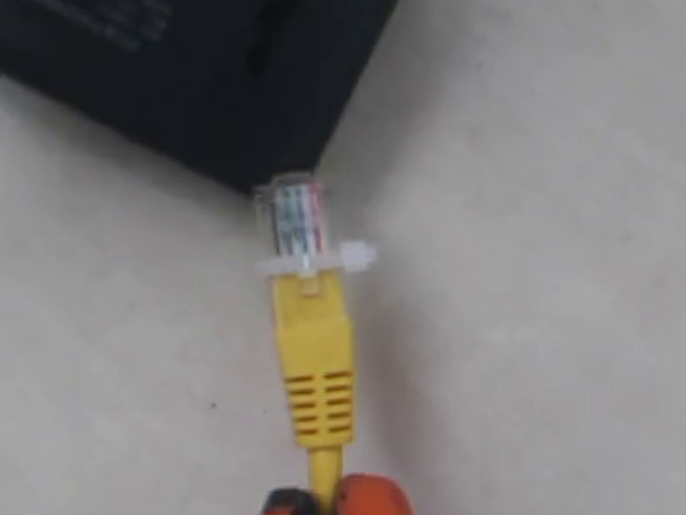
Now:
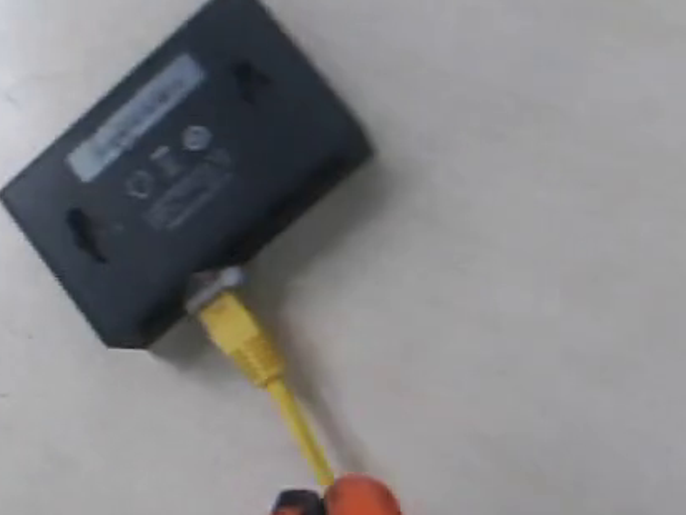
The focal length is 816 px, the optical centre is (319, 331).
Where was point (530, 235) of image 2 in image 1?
[606, 206]
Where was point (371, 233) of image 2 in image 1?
[396, 137]
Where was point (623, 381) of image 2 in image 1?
[651, 422]
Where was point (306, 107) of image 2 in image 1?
out of view
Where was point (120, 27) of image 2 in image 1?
out of view
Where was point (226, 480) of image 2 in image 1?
[101, 423]
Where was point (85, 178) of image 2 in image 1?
out of view
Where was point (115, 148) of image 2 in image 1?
out of view
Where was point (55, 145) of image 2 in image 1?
out of view
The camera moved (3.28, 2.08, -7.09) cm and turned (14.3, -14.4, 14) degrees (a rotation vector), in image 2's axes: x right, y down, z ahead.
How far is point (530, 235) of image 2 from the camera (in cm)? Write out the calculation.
Same point in image 1: (606, 206)
Lens distortion: small
Corrected for the turn = (606, 206) rotated by (-14.3, 14.4, -14) degrees = (835, 307)
Shift in x = 835 - 530 = 305 px
Pixels from centre = 835 - 319 = 516 px
Depth = (focal length · move right - pixels from centre · move ahead) / shift = (816 · 3.28 - 516 · (-7.09)) / 305 = (2676.48 - (-3658.44)) / 305 = 6334.92 / 305 = 20.8 cm
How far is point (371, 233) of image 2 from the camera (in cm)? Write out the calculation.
Same point in image 1: (396, 137)
Lens distortion: small
Corrected for the turn = (396, 137) rotated by (-14.3, 14.4, -14) degrees = (579, 300)
Shift in x = 579 - 371 = 208 px
Pixels from centre = 579 - 319 = 260 px
Depth = (focal length · move right - pixels from centre · move ahead) / shift = (816 · 3.28 - 260 · (-7.09)) / 208 = (2676.48 - (-1843.4)) / 208 = 4519.88 / 208 = 21.7 cm
